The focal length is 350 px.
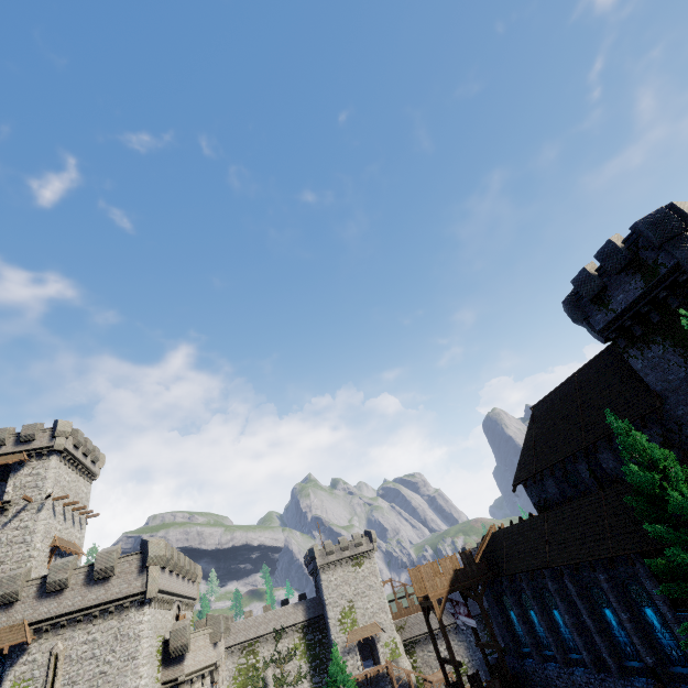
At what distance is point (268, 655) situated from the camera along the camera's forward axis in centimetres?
5228

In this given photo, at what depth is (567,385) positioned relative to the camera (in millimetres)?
28809

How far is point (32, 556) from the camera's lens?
1252 inches

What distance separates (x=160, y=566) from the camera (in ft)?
96.5

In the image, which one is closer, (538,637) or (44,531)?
(538,637)

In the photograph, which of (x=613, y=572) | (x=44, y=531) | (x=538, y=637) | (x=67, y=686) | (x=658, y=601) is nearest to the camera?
(x=658, y=601)

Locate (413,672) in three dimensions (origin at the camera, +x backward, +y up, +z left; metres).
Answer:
(-50.27, -47.03, -10.00)

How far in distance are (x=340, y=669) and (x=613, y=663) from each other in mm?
28551

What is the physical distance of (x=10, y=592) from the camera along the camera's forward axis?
1000 inches

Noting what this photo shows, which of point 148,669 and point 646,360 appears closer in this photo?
point 646,360

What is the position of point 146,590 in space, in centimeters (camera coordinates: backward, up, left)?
(-2694, -1881, 1498)

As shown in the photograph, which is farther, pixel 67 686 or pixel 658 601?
pixel 67 686

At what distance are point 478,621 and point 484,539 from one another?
113 ft

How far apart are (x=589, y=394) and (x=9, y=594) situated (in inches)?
1745

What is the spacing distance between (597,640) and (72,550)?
153 ft

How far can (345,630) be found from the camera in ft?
174

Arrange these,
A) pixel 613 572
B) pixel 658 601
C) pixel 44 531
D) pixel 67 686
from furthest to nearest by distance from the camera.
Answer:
pixel 44 531
pixel 67 686
pixel 613 572
pixel 658 601

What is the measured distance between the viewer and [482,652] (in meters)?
29.1

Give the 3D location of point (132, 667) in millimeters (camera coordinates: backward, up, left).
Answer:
(-24711, -22641, 14741)

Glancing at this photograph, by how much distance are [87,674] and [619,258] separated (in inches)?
1715

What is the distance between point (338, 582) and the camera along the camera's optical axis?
186 ft

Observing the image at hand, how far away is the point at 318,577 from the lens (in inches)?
2245

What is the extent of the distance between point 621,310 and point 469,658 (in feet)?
196
